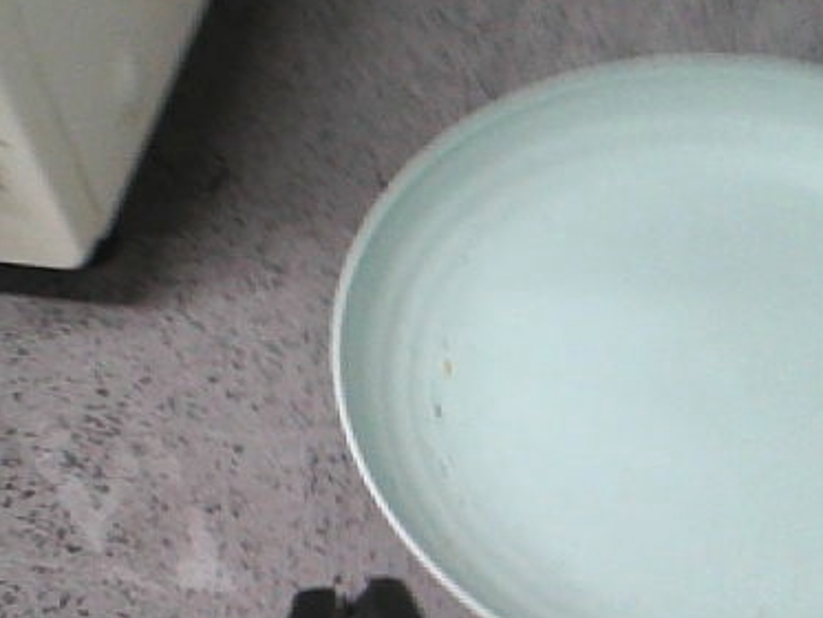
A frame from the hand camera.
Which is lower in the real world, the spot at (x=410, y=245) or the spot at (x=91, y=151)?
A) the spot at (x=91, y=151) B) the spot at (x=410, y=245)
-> B)
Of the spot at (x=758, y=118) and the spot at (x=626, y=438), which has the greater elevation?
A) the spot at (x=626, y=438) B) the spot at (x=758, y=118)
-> B)
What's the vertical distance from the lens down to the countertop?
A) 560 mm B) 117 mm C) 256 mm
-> C)
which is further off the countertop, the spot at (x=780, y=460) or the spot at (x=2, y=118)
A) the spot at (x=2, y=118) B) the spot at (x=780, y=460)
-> A)
